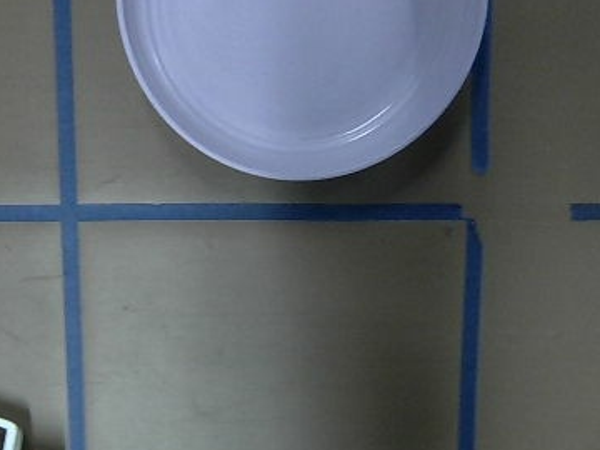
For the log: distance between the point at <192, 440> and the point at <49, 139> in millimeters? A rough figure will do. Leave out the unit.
202
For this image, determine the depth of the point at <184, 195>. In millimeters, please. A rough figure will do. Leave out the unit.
454
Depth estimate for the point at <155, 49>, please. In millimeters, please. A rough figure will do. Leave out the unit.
435
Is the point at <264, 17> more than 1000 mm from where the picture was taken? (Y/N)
N
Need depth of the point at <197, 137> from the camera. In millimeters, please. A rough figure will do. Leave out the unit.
430
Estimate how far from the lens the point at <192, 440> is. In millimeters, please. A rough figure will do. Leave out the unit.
466
